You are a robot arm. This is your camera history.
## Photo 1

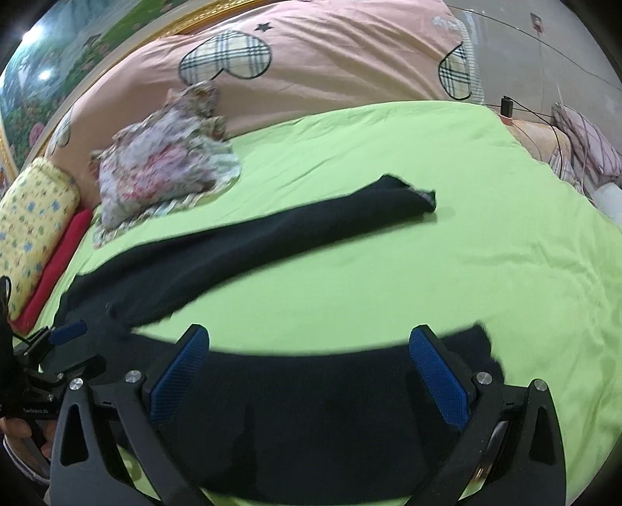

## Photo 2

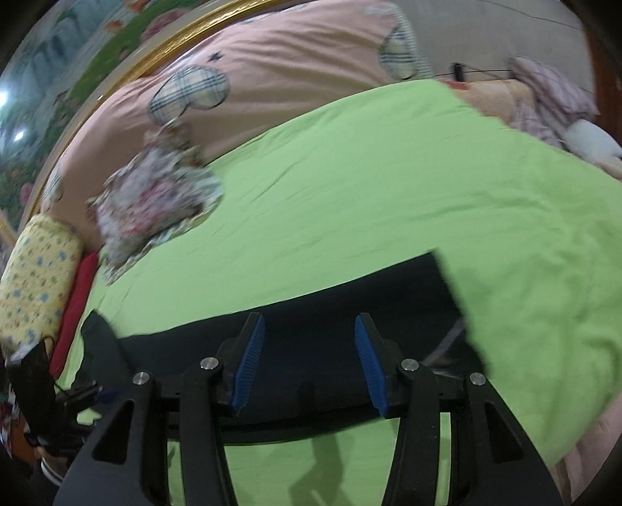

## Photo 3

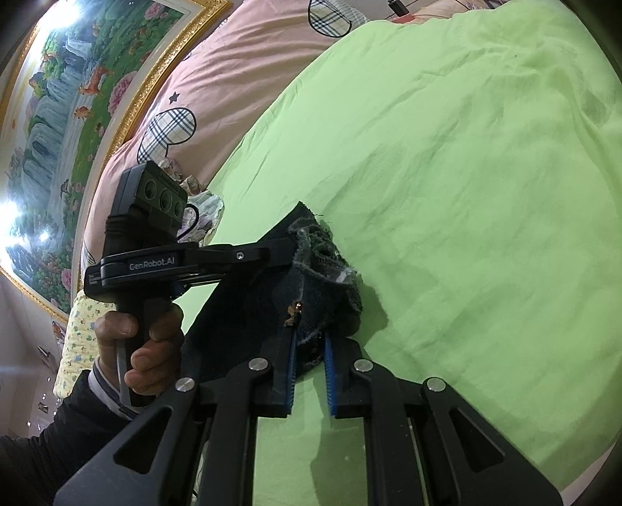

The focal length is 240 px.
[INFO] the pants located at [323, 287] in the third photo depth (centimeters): 11
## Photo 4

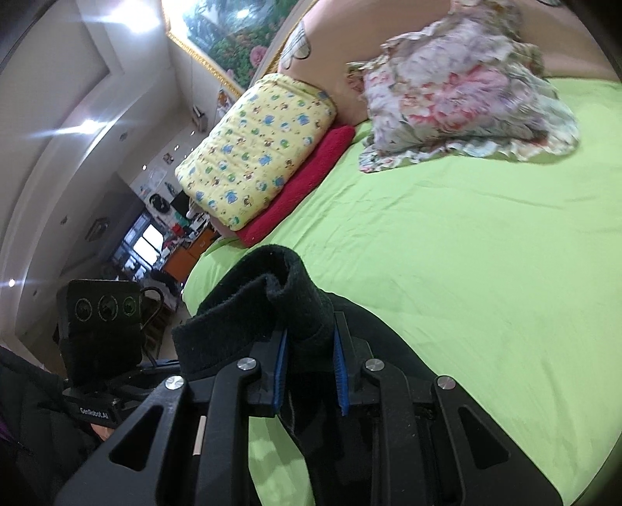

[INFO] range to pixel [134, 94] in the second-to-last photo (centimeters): 53
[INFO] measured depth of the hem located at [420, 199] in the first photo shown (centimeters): 23
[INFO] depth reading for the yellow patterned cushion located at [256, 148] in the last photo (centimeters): 63
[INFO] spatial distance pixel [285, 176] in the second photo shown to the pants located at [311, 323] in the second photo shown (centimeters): 31
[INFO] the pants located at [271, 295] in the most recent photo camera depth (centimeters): 10
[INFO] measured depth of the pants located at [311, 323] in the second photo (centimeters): 20
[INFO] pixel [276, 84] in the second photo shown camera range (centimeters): 47
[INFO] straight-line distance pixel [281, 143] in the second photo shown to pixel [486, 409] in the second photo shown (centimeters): 56
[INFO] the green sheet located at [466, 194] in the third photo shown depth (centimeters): 9
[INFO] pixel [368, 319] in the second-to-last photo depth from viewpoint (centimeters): 11
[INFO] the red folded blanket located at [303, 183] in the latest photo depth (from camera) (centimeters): 63
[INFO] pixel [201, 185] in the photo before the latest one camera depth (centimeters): 59
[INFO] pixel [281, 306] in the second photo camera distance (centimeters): 24
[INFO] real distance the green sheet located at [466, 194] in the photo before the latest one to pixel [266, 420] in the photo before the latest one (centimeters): 18
